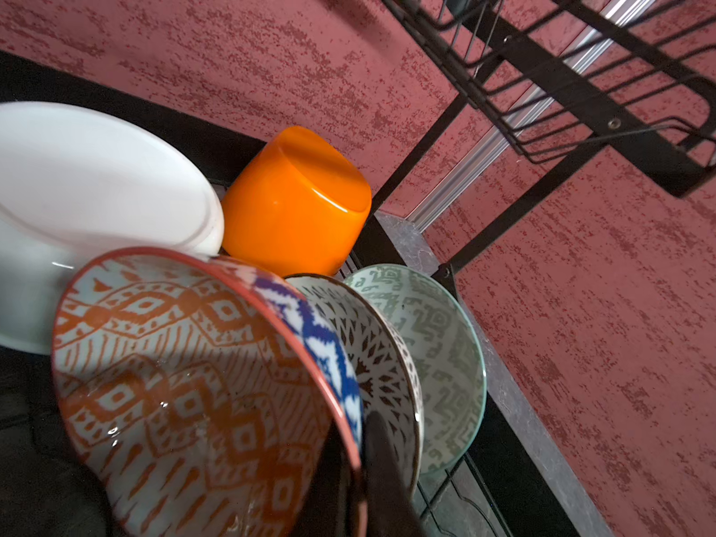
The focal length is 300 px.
Find which of the red bowl at (186, 395) and the spot at (544, 226) lies farther from the camera. Reply in plain English. -> That would be the spot at (544, 226).
How far off is the spot at (326, 171) from the red bowl at (186, 395), in inches? Reply in plain English. -> Approximately 6.1 inches.
How far into the scene is the spot at (227, 447), counting from the camera, in inches? Reply in plain English. -> It's roughly 5.2 inches from the lens.
